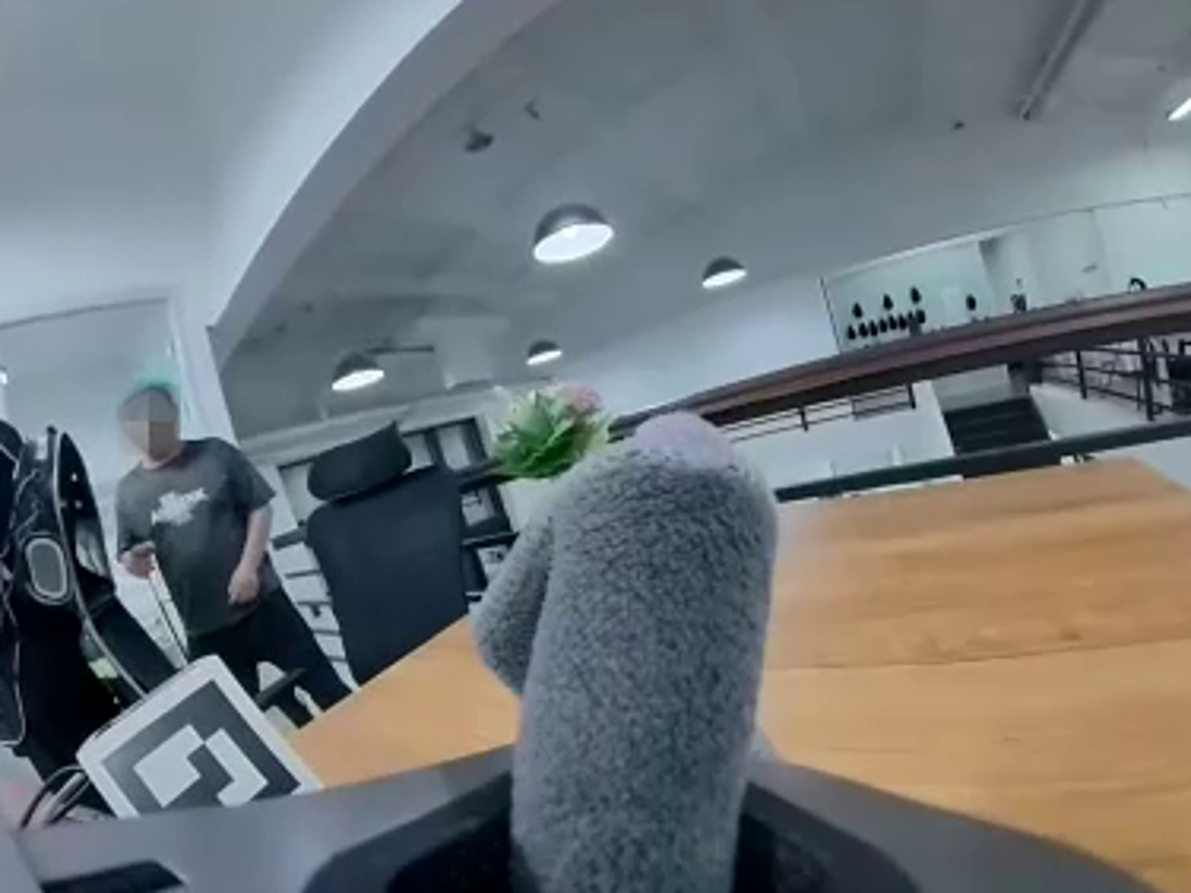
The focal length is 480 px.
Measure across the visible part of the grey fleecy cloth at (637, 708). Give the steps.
Real span ≈ 3.7 cm
Edge pixels: (520, 693), (752, 724)
Span in the image = √((752 - 520)² + (724 - 693)²) = 234 px
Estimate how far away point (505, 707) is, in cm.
44.1
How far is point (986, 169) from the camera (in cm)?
338.6
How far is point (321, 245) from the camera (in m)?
3.11
